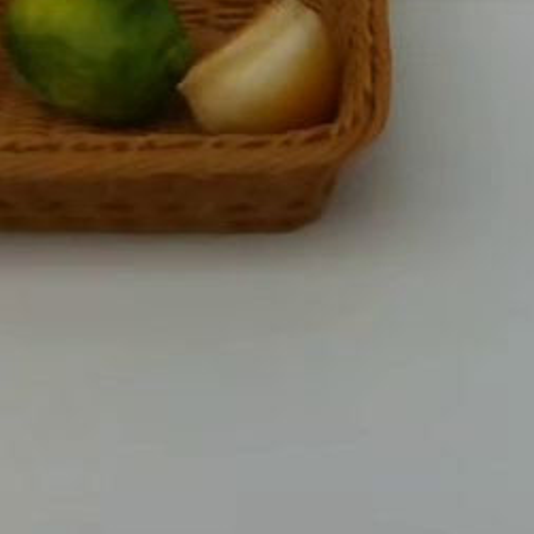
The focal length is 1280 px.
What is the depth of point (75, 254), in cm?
54.3
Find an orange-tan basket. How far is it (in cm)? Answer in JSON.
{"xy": [1, 162], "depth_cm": 48.1}
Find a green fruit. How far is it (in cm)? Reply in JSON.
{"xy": [96, 39], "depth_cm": 53.5}
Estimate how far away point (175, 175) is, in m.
0.486
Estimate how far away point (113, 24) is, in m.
0.536
